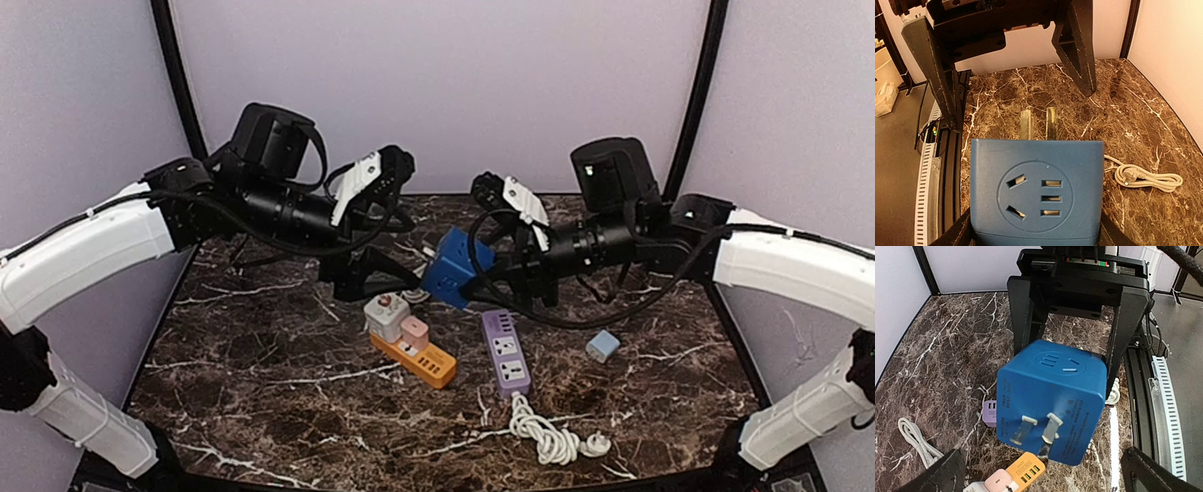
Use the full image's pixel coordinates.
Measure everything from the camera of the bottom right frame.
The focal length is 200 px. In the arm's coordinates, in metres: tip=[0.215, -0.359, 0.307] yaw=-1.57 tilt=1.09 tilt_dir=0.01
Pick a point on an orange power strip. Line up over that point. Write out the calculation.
Orange power strip: at (1025, 469)
Where the gripper would land: (1049, 483)
Error right in the image: about -0.042 m
Error up in the image: about 0.025 m
Image right, in the arm's axes = (cos(yaw), sin(yaw)) = (cos(-1.57), sin(-1.57)) = (0.001, -1.000)
Image up, in the arm's axes = (-sin(yaw), cos(yaw)) = (1.000, 0.001)
Move = error right * image right + error up * image up = -0.042 * (0.001, -1.000) + 0.025 * (1.000, 0.001) = (0.025, 0.042) m
New position = tip + move = (0.215, -0.359) + (0.025, 0.042) = (0.240, -0.317) m
Distance to move = sqrt(0.025^2 + 0.042^2) = 0.049 m
Lined up to begin with (within 0.02 m)? 0.049 >= 0.02, so no
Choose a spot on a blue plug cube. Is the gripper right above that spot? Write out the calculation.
Blue plug cube: at (1051, 399)
Where the gripper would land: (1049, 483)
Error right in the image: about 0.004 m
Error up in the image: about 0.030 m
Image right, in the arm's axes = (cos(yaw), sin(yaw)) = (cos(-1.57), sin(-1.57)) = (0.001, -1.000)
Image up, in the arm's axes = (-sin(yaw), cos(yaw)) = (1.000, 0.001)
Move = error right * image right + error up * image up = 0.004 * (0.001, -1.000) + 0.030 * (1.000, 0.001) = (0.030, -0.004) m
New position = tip + move = (0.215, -0.359) + (0.030, -0.004) = (0.245, -0.363) m
Distance to move = sqrt(0.030^2 + (-0.004)^2) = 0.030 m
Lined up (within 0.02 m)? 0.030 >= 0.02, so no
